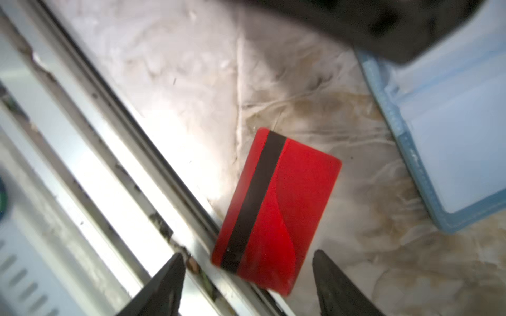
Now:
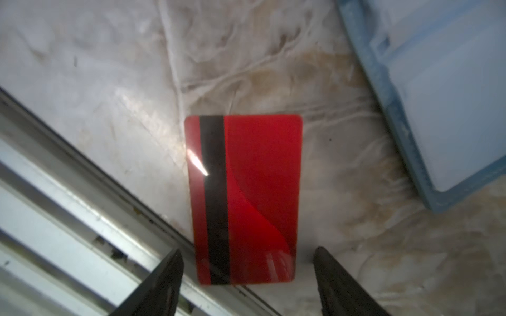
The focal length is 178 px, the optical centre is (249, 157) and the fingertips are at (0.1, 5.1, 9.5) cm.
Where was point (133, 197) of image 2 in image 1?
[184, 188]
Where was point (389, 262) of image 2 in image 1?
[405, 281]
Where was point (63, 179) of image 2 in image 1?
[141, 161]
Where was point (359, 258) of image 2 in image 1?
[375, 271]
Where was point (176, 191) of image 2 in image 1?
[224, 182]
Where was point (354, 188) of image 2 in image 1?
[371, 201]
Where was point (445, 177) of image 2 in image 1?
[453, 199]
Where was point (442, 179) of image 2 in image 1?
[450, 201]
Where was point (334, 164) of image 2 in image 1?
[354, 178]
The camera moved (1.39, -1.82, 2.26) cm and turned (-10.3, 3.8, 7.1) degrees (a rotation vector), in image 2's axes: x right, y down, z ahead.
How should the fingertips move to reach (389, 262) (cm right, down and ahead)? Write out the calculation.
Match in image 1: (405, 281)
Lens distortion: small
Corrected for the turn = (405, 281) rotated by (10.3, -3.8, -7.1) degrees = (383, 217)
Disparity in y = 217 - 262 = -45 px
Pixels from centre = 217 - 157 = 60 px
Depth = (focal length × move down - pixels from centre × move ahead) / disparity = (178 × (-1.82) - 60 × 2.26) / (-45) = (-323.96 - 135.6) / (-45) = -459.56 / (-45) = 10.2 cm
Right of the camera ≈ 8.1 cm
Down from the camera ≈ 5.7 cm
Offset = (right, down, depth) - fingertips = (8.1, 5.7, 10.2) - (0.1, 5.1, 9.5) = (8.0, 0.6, 0.7) cm
Would closing now pinch that exact spot? no
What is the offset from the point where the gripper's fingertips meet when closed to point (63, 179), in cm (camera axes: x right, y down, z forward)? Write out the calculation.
Match in image 1: (141, 161)
Lens distortion: small
Corrected for the turn = (141, 161) rotated by (10.3, -3.8, -7.1) degrees = (123, 143)
Disparity in x = 123 - 63 = 60 px
Pixels from centre = 123 - 249 = -126 px
Depth = (focal length × move right - pixels from centre × move ahead) / disparity = (178 × 1.39 - (-126) × 2.26) / 60 = (247.42 - (-284.76)) / 60 = 532.18 / 60 = 8.9 cm
Right of the camera = (x - centre x) × depth / focal length = (63 - 249) × 8.9 / 178 = -9.3 cm
Down from the camera = (y - centre y) × depth / focal length = (179 - 157) × 8.9 / 178 = 1.1 cm
Offset = (right, down, depth) - fingertips = (-9.3, 1.1, 8.9) - (0.1, 5.1, 9.5) = (-9.4, -4.0, -0.6) cm
Would closing now pinch that exact spot? no
